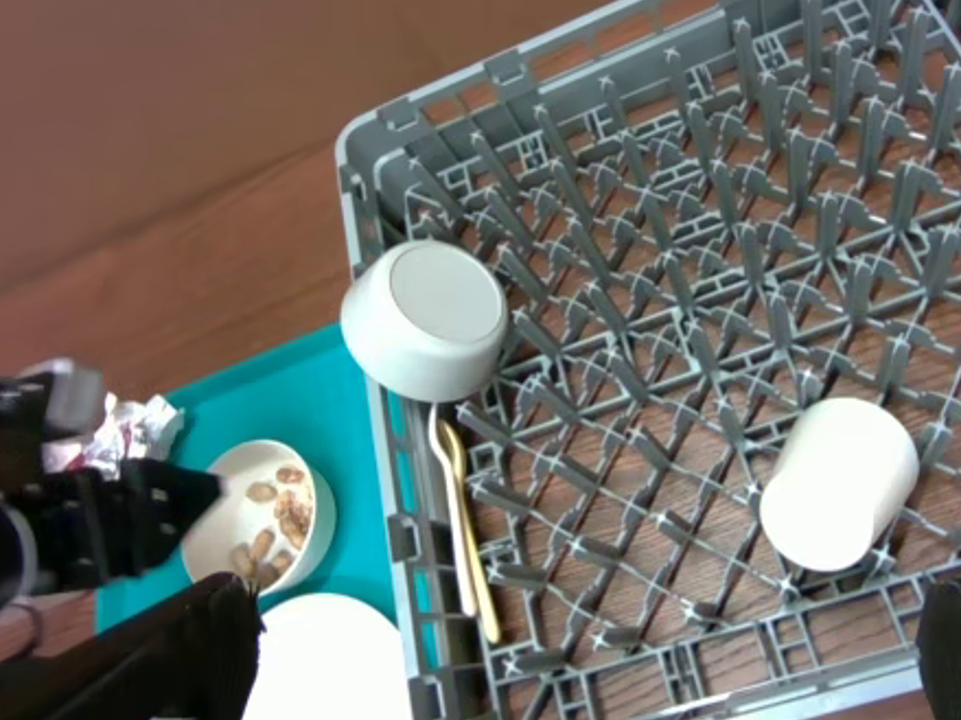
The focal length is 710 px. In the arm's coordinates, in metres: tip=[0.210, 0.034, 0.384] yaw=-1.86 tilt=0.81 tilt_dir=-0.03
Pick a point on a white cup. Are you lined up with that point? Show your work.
White cup: at (839, 489)
Spot straight below the gripper: (755, 613)
Error right in the image ≈ 0.052 m
Error up in the image ≈ 0.057 m
Image right, in the arm's axes = (cos(yaw), sin(yaw)) = (cos(-1.86), sin(-1.86)) = (-0.285, -0.958)
Image up, in the arm's axes = (-sin(yaw), cos(yaw)) = (0.958, -0.285)
Move = error right * image right + error up * image up = 0.052 * (-0.285, -0.958) + 0.057 * (0.958, -0.285) = (0.040, -0.066) m
Target = tip + move = (0.210, 0.034) + (0.040, -0.066) = (0.250, -0.032) m
Distance to move = sqrt(0.040^2 + (-0.066)^2) = 0.077 m
Lined up (within 0.02 m)? 0.077 >= 0.02, so no
